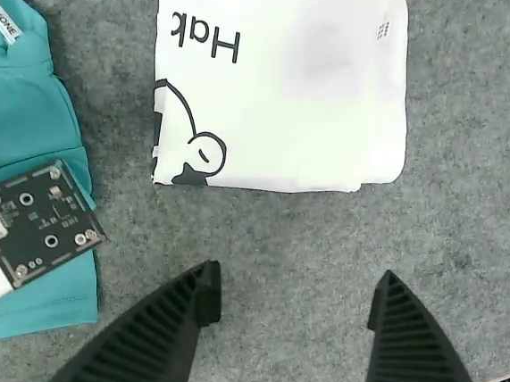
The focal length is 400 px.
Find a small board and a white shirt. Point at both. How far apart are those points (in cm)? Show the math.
Small board: at (33, 221), depth ≈ 15.2 cm
White shirt: at (283, 92), depth ≈ 25.3 cm
Offset across the image ≈ 12.9 cm
Depth offset = 25.3 - 15.2 = 10.1 cm
Total distance = √(offset across the image² + depth offset²) = √(12.9² + 10.1²) = 16.4 cm
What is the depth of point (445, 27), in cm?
27.7
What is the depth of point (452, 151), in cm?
29.0
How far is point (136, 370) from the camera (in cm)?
8.6
